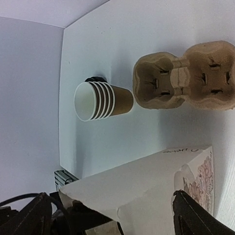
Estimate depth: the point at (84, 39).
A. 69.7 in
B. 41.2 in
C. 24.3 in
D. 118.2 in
C
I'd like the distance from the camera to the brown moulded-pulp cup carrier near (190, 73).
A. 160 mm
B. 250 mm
B
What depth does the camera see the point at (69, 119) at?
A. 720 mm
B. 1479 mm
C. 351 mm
A
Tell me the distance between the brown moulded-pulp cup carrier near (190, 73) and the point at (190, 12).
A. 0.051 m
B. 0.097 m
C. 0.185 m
C
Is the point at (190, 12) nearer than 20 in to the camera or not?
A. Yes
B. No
A
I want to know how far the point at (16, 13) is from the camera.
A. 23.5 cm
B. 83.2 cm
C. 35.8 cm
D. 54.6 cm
D
